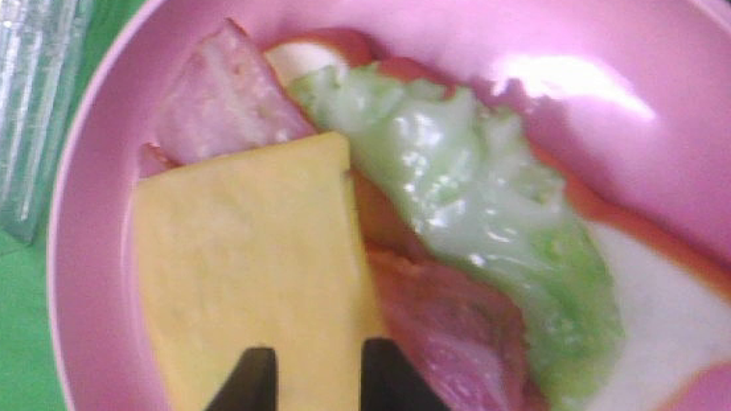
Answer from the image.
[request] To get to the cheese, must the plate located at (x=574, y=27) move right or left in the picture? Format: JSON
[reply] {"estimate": "left"}
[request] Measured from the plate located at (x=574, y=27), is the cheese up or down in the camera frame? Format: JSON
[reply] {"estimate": "down"}
